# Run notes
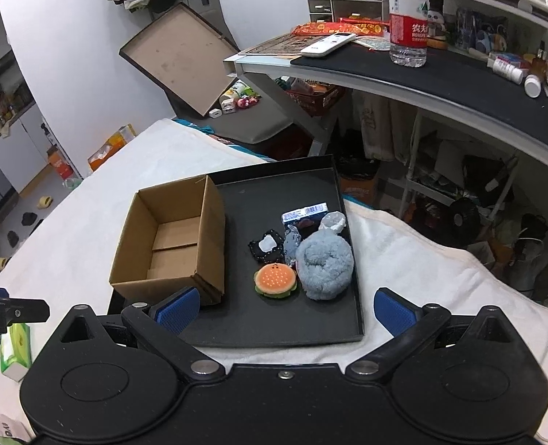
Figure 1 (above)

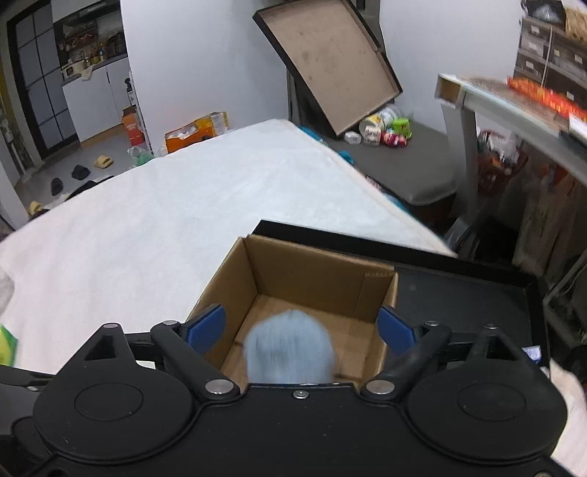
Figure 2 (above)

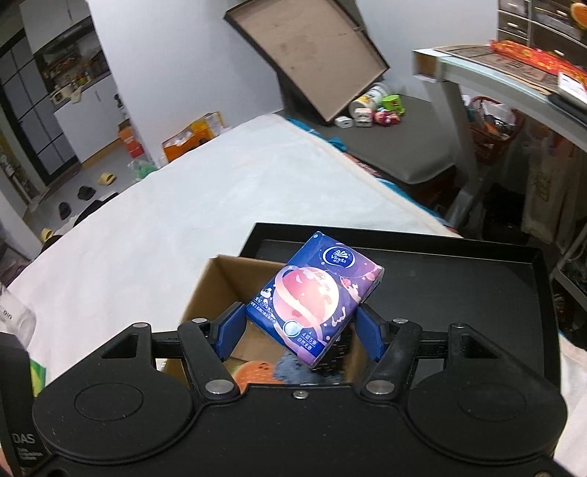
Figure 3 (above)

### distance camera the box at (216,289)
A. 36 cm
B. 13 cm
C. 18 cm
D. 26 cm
D

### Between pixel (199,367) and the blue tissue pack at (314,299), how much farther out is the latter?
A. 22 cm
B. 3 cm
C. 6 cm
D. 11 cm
C

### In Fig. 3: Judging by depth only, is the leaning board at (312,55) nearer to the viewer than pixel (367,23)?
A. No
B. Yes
B

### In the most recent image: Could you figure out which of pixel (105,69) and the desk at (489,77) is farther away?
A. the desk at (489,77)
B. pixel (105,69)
B

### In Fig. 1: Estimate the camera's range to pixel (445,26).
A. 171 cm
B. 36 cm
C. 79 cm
B

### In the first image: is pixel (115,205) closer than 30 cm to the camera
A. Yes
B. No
B

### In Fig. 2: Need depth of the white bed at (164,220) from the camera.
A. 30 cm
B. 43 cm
B

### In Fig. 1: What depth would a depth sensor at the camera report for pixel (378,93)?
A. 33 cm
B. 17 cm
A

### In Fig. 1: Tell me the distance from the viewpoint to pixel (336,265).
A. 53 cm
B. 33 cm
B

